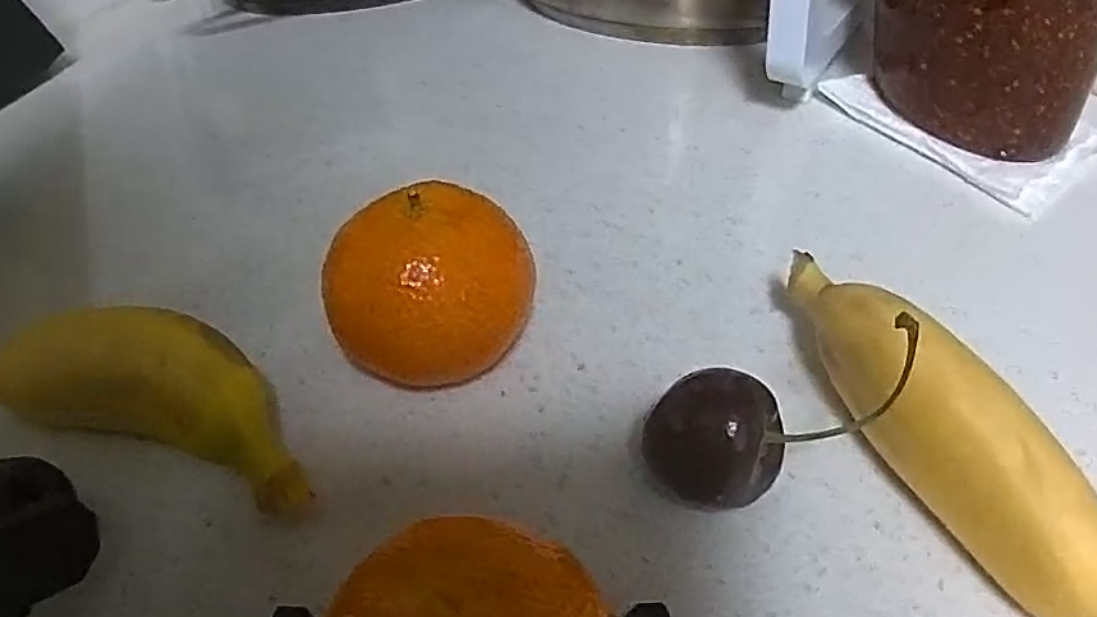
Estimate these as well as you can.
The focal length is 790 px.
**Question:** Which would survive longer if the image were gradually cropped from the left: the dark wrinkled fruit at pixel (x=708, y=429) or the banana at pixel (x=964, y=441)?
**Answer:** The banana

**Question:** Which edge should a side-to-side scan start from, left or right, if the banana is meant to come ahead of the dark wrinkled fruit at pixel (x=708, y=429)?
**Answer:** Right

